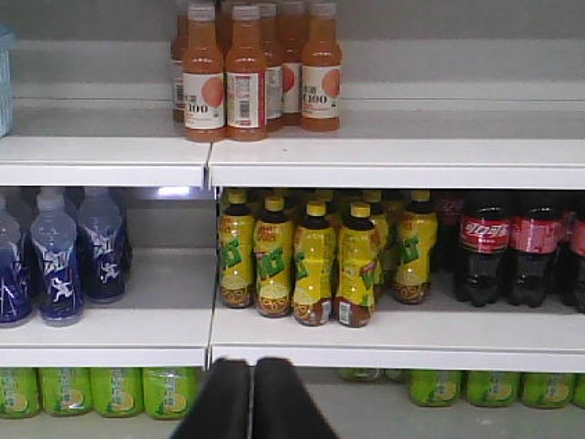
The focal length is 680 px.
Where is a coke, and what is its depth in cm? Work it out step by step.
Location: (485, 207)
Edges: (459, 246), (503, 250)
Span in the image = √((503 − 459)² + (250 − 246)²) = 44 px
Actual span ≈ 7.0 cm
Depth = focal length × actual span / span in the image = 680 × 7.0 / 44 = 108.2 cm
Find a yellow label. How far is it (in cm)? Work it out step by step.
Location: (417, 230)
Edges: (398, 248), (431, 250)
Span in the image = √((431 − 398)² + (250 − 248)²) = 33 px
Actual span ≈ 5.5 cm
Depth = focal length × actual span / span in the image = 680 × 5.5 / 33 = 113.3 cm
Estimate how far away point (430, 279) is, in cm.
118.3
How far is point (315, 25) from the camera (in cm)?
106.9
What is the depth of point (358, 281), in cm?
108.2
